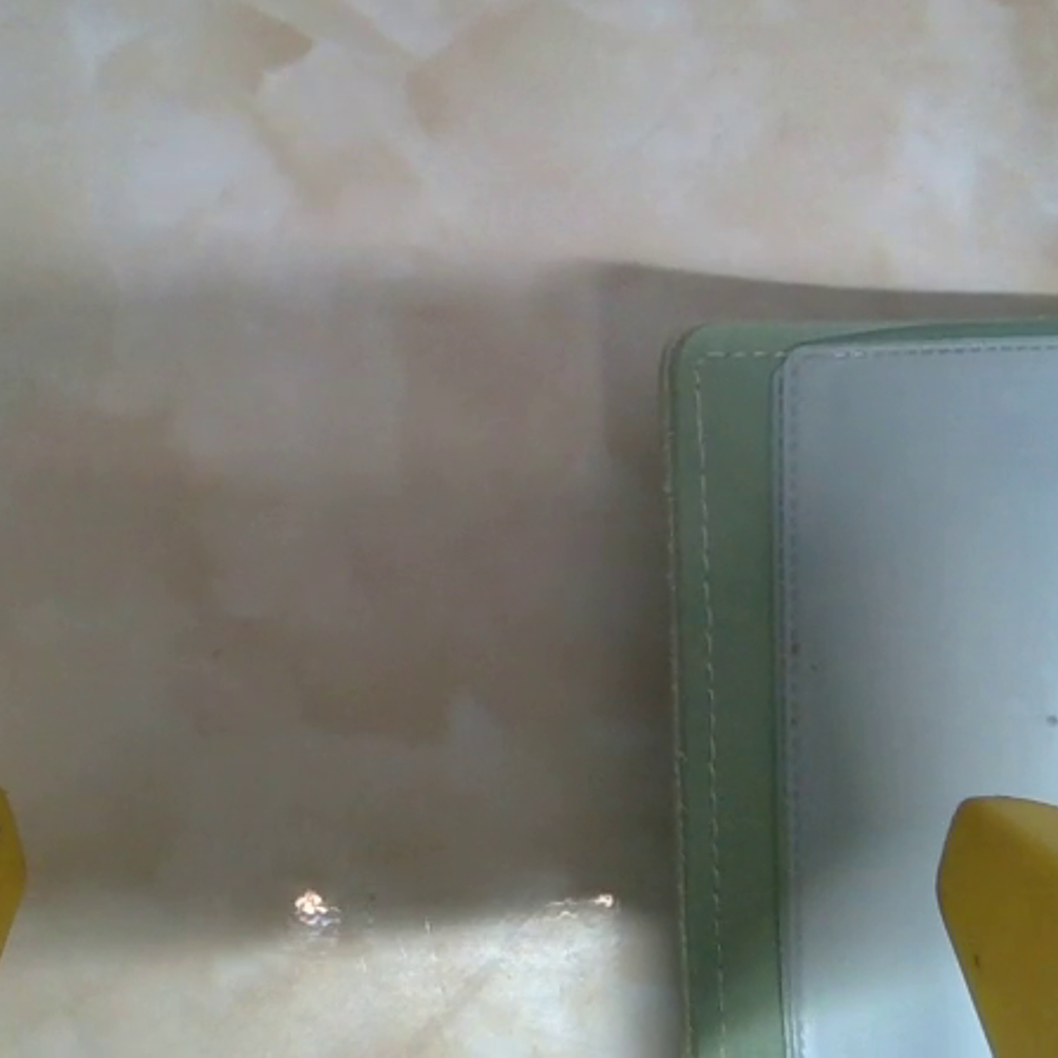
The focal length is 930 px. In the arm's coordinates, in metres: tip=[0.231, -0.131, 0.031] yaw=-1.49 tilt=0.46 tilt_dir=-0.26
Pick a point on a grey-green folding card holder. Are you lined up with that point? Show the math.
Grey-green folding card holder: at (952, 537)
Spot straight below the gripper: (453, 772)
Gap right in the image ~ 0.059 m
Gap up in the image ~ 0.029 m
Image right, in the arm's axes = (cos(yaw), sin(yaw)) = (cos(-1.49), sin(-1.49)) = (0.081, -0.997)
Image up, in the arm's axes = (-sin(yaw), cos(yaw)) = (0.997, 0.081)
Move = gap right * image right + gap up * image up = 0.059 * (0.081, -0.997) + 0.029 * (0.997, 0.081) = (0.034, -0.056) m
New position = tip + move = (0.231, -0.131) + (0.034, -0.056) = (0.265, -0.187) m
Length of the move = sqrt(0.034**2 + (-0.056)**2) = 0.066 m
Lined up (within 0.02 m)? 0.066 >= 0.02, so no
